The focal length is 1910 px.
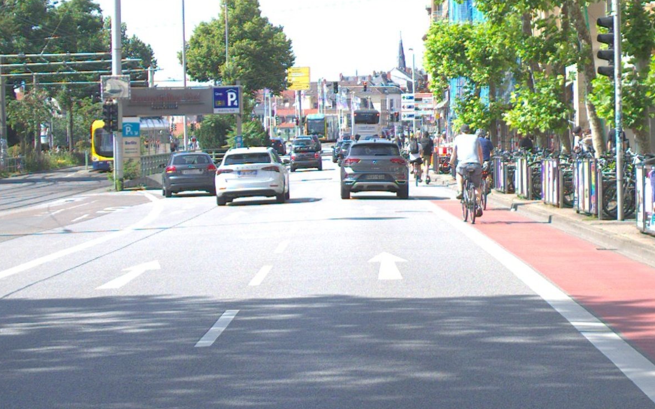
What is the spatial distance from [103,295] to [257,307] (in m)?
2.62

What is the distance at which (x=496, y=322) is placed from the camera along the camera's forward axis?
15.1 m

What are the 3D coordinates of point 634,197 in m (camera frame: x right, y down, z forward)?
(5.06, -0.11, 31.29)

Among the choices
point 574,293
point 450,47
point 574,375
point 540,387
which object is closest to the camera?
point 540,387

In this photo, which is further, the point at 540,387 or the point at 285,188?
the point at 285,188

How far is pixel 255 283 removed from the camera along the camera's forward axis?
19914mm

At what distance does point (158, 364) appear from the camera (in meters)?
12.9

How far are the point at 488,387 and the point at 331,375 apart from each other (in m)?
1.09

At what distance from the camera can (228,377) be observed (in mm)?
11931

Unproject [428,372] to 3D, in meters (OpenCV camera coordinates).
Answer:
(0.64, 1.05, 12.02)

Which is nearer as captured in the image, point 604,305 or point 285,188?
point 604,305

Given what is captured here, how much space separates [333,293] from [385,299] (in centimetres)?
99

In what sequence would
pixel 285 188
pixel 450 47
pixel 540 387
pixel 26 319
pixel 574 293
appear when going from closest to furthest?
pixel 540 387, pixel 26 319, pixel 574 293, pixel 285 188, pixel 450 47

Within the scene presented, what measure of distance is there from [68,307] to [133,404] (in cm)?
693

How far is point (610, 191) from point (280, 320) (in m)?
17.6

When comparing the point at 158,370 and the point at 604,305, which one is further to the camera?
the point at 604,305

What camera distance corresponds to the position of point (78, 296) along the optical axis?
19.1 m

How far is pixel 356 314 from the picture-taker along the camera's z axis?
51.9 feet

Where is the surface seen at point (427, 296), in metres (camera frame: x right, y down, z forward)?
(0.93, 0.85, 17.76)

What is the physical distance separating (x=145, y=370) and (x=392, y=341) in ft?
6.88

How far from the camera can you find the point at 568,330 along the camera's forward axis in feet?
47.5

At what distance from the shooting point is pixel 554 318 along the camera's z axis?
1545 centimetres

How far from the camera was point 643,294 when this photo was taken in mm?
17800
